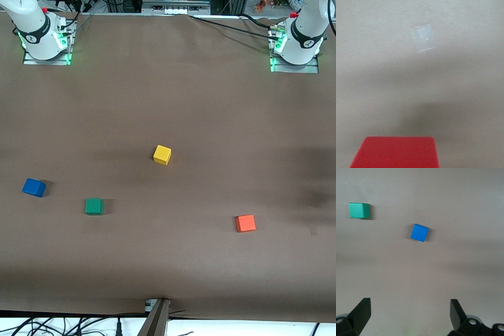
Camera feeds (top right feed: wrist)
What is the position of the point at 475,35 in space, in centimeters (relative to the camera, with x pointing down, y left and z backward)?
(-5.8, -6.7, -29.3)

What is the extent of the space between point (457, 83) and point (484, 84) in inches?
1.40

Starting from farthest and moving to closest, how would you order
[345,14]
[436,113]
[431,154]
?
[436,113]
[345,14]
[431,154]

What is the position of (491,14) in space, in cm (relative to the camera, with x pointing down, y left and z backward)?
(-8.2, -8.4, -28.9)

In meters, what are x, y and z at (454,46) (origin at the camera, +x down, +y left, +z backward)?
(-0.046, -0.042, -0.295)

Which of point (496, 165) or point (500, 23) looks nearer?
point (500, 23)

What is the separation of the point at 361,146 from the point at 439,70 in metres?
0.169

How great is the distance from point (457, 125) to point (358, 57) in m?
0.157

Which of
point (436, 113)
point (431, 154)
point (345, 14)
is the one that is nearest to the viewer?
point (431, 154)

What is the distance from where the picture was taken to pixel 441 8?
0.287 metres

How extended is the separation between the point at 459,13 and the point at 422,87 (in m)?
0.099

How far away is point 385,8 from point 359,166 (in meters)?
0.209

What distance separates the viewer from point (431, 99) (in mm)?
307

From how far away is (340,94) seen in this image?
0.305 meters

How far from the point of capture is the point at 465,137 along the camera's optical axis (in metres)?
0.317

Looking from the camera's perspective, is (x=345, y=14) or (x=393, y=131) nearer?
(x=345, y=14)

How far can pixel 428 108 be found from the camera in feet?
1.016

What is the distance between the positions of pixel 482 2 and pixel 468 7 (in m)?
0.018

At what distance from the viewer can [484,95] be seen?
307 mm

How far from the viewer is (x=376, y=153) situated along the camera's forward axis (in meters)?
0.145

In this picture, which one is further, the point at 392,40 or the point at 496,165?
the point at 496,165

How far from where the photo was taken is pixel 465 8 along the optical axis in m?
0.288

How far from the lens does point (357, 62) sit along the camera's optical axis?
11.74 inches
